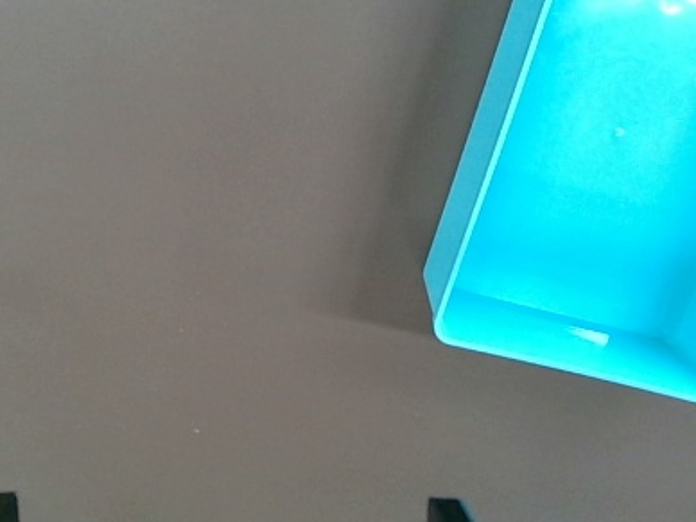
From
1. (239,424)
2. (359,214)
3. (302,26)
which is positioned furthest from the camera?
(239,424)

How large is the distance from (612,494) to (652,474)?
0.127ft

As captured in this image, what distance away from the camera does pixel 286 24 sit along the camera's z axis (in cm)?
50.9

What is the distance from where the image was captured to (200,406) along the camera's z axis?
0.594m

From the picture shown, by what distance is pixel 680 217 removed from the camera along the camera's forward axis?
1.910 feet

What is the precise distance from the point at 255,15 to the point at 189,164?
0.122 m

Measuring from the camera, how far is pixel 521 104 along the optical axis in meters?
0.544

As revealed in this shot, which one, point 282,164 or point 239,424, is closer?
point 282,164

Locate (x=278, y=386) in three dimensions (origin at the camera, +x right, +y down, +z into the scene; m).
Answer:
(-0.060, 0.108, 0.595)

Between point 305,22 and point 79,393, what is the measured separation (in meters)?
0.360

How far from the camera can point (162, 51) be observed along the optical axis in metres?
0.505

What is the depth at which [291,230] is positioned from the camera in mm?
556

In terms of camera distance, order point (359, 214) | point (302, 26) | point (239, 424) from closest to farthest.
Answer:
point (302, 26), point (359, 214), point (239, 424)

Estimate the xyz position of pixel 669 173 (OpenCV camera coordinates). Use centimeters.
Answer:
(25.0, -6.9, 57.0)

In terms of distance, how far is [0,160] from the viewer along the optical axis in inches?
20.34

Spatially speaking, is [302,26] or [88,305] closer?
[302,26]

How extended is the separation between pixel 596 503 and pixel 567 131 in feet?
1.123

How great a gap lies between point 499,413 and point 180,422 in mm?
279

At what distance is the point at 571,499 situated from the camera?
65.4cm

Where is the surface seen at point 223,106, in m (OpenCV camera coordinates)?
(-0.095, -0.117, 0.522)

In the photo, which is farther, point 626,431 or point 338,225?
point 626,431

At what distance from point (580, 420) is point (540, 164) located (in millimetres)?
233

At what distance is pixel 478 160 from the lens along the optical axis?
49.0cm
